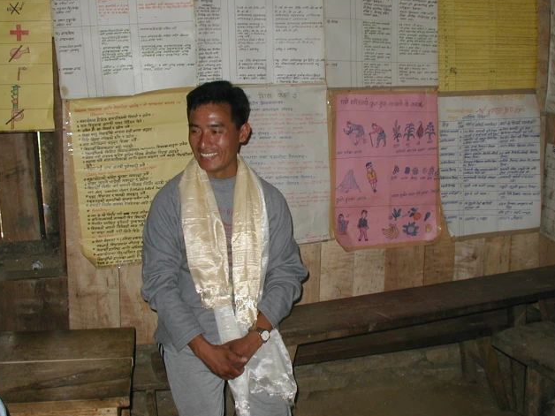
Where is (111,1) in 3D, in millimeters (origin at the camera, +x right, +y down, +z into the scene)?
(-801, -999, 2505)

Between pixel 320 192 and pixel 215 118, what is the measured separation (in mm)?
993

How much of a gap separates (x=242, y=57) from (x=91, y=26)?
29.9 inches

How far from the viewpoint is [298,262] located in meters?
2.41

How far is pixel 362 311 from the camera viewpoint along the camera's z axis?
2.85 metres

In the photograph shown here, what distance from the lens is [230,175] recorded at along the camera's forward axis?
238 cm

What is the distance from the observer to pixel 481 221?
3401 millimetres

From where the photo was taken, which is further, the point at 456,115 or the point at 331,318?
the point at 456,115

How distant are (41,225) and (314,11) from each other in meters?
1.90

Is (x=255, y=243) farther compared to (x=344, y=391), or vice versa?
(x=344, y=391)

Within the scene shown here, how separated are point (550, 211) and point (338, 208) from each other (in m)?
1.49

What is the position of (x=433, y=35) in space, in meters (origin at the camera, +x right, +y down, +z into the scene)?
(0.91, -1.01, 3.11)

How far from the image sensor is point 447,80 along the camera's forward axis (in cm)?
319

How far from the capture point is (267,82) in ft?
9.19

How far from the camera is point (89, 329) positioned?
2479 millimetres

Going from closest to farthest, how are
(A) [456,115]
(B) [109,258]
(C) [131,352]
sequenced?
(C) [131,352], (B) [109,258], (A) [456,115]

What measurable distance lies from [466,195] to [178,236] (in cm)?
196

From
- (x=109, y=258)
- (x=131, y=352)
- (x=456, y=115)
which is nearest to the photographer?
(x=131, y=352)

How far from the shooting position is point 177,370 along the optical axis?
2.24 metres

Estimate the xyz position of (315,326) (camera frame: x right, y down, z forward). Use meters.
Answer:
(0.19, 0.59, 2.64)

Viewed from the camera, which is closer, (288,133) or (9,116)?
(9,116)

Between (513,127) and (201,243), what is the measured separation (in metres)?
2.24

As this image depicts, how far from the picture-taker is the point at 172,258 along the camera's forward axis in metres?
2.23
